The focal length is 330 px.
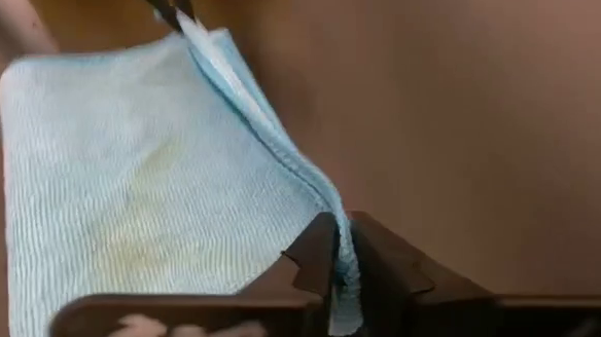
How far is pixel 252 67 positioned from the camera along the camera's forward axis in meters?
0.208

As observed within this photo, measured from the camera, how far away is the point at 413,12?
22.1 cm

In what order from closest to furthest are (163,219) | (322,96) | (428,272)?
(428,272)
(163,219)
(322,96)

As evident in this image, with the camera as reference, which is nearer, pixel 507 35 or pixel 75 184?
pixel 75 184

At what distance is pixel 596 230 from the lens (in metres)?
0.142

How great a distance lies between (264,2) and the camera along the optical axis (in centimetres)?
24.0

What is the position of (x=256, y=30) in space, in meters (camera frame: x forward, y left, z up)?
(0.225, 0.029, 0.093)

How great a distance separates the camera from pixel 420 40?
208mm

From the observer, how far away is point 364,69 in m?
0.200

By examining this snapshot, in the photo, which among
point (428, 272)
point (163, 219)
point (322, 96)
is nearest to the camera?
point (428, 272)

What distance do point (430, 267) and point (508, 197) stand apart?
4.38 inches

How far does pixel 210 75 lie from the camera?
0.203 meters

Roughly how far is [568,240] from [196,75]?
212 millimetres

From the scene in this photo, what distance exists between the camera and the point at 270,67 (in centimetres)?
20.7

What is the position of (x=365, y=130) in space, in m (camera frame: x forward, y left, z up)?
(0.178, -0.035, 0.020)

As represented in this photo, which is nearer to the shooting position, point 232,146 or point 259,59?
point 232,146

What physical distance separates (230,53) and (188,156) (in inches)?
2.95

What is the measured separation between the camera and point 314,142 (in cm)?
17.7

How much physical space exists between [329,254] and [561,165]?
5.82 inches

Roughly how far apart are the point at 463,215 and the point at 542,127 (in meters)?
0.069

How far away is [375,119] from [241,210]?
0.281 ft

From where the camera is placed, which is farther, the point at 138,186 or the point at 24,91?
the point at 24,91

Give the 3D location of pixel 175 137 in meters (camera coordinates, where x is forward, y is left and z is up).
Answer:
(0.187, 0.069, 0.017)
